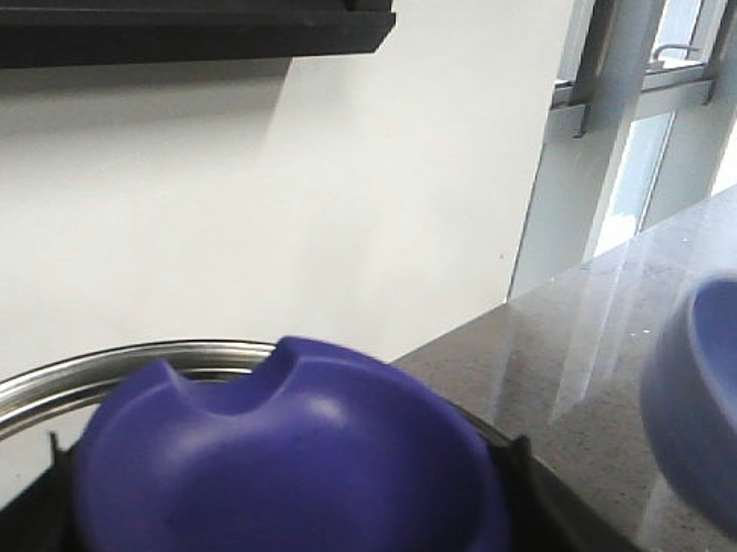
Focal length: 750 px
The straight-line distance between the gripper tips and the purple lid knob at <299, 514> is 0.6 inches.
